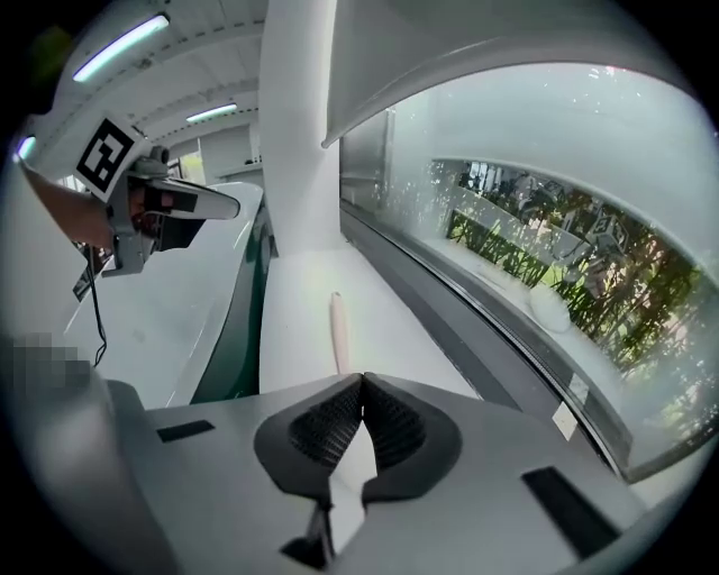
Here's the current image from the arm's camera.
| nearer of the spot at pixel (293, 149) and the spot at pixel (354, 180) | The spot at pixel (293, 149) |
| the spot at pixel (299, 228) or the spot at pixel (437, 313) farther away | The spot at pixel (299, 228) |
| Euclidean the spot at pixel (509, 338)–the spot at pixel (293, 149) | 60.4 centimetres |
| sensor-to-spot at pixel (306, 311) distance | 31.4 centimetres |
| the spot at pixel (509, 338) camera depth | 19.4 centimetres |
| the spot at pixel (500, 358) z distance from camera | 17.5 centimetres |
